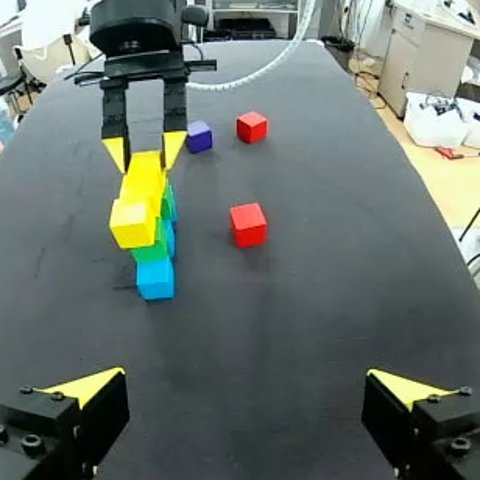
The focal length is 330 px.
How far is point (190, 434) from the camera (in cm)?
24.0
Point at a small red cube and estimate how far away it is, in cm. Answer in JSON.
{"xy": [248, 217], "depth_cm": 32.8}
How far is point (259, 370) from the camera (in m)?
0.27
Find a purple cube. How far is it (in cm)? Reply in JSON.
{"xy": [200, 134], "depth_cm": 41.3}
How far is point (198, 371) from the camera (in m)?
0.27
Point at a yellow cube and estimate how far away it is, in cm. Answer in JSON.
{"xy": [133, 220], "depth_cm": 25.1}
